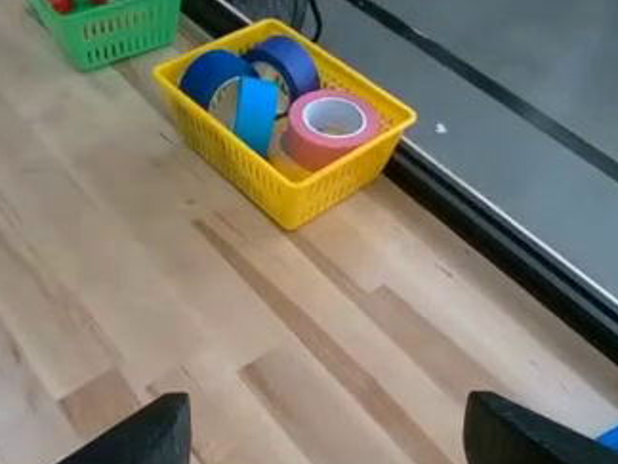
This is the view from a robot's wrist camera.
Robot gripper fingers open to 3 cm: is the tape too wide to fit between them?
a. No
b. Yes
b
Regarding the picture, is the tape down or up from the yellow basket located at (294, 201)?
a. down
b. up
b
